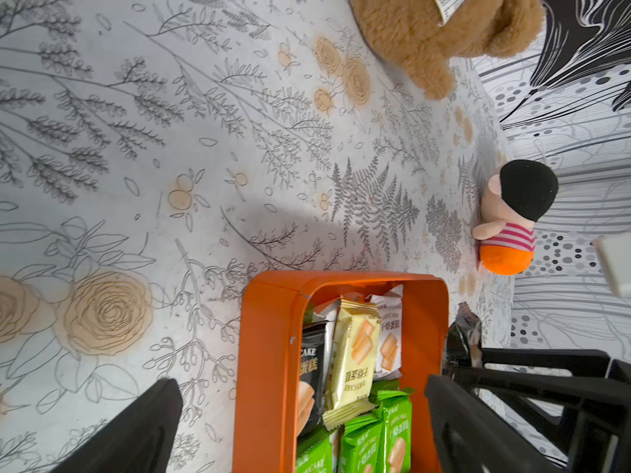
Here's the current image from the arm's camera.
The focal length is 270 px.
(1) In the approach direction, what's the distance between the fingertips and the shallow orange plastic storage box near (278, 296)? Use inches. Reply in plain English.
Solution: Depth-wise, along the approach, the shallow orange plastic storage box near (278, 296) lies in front of the fingers by 2.3 inches.
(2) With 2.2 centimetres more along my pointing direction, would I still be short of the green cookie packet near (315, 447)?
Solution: Yes
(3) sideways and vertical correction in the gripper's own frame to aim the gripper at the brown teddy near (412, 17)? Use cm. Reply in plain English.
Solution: In the gripper's frame, pointing the fingers straight at the brown teddy near (412, 17) calls for a shift of 9.5 centimetres to the right and 14.1 centimetres up.
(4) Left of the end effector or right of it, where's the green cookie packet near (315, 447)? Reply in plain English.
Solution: Relative to the gripper, the green cookie packet near (315, 447) is on the right.
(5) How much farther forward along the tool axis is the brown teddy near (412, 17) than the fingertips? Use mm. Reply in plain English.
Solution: The brown teddy near (412, 17) lies ahead of the gripper tips, along the gripper axis, by 210 millimetres.
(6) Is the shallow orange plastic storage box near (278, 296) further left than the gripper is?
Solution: Yes
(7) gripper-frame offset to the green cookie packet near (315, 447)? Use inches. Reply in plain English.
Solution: In the gripper frame, the offset from the fingertips to the green cookie packet near (315, 447) is 0.5 inches to the right, 4.4 inches down and 1.5 inches forward.
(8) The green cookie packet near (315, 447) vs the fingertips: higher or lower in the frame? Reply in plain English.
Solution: The green cookie packet near (315, 447) is lower in the frame.
